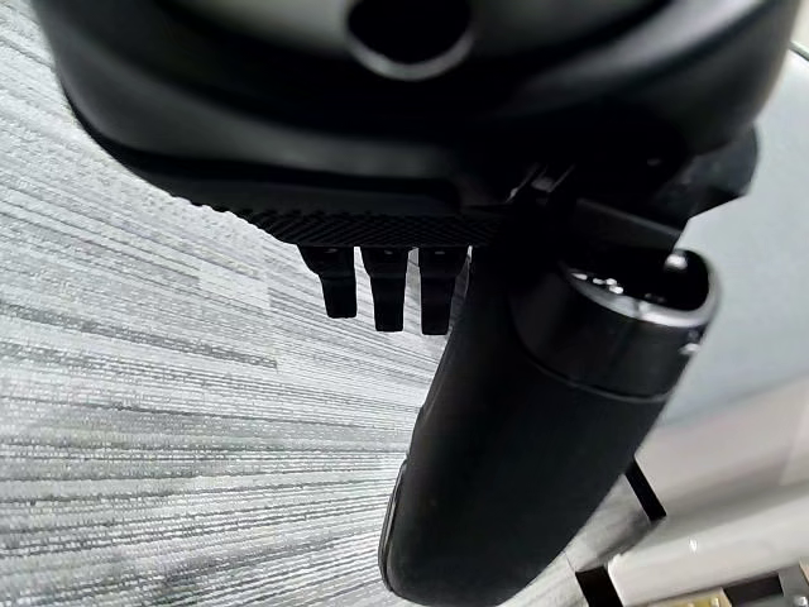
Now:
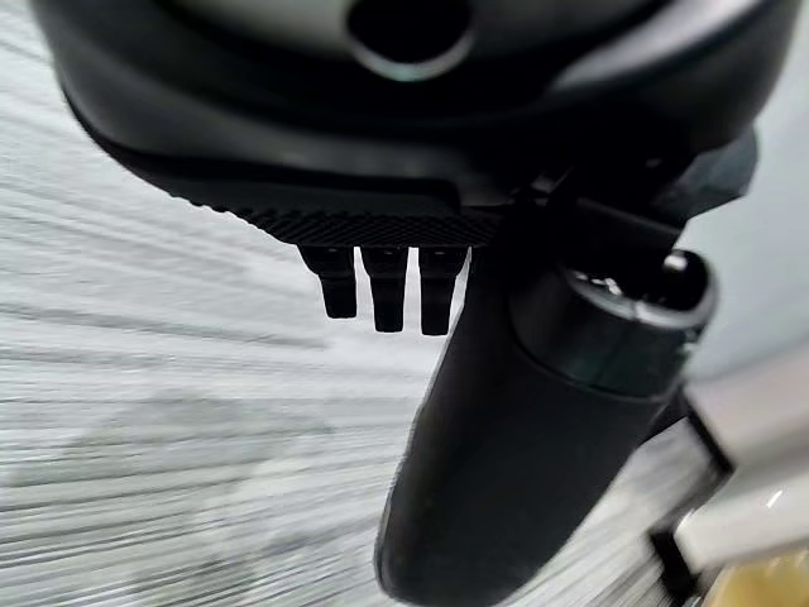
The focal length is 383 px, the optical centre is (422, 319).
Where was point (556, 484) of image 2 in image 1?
on the gripper
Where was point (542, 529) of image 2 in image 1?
on the gripper
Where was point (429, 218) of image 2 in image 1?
on the gripper
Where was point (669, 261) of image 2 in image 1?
on the gripper
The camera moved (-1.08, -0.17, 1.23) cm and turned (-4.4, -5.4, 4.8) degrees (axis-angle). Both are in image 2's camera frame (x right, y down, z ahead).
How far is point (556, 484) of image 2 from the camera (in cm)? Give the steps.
In image 1: it moves with the camera, so can't triangulate
Depth ≈ 7.8 cm
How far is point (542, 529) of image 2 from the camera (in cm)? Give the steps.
In image 1: it moves with the camera, so can't triangulate
Depth ≈ 8.6 cm
